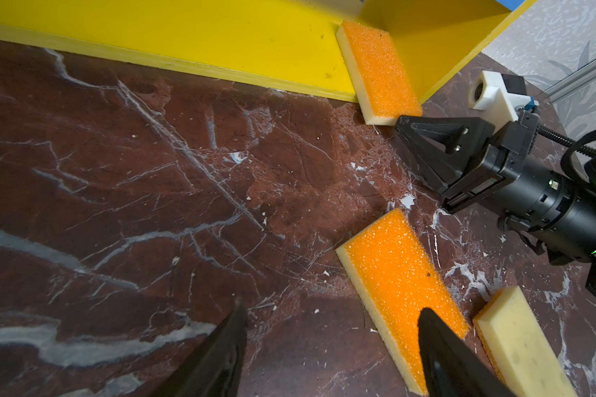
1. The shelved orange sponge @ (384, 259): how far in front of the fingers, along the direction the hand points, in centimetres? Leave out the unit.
8.9
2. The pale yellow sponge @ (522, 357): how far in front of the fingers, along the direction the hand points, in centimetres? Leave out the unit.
6.8
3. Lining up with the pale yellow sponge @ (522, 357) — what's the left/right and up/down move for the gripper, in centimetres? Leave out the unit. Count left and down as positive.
(-17.8, 14.3)
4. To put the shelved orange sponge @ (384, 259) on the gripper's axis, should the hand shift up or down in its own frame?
down
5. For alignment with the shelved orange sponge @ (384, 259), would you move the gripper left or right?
right
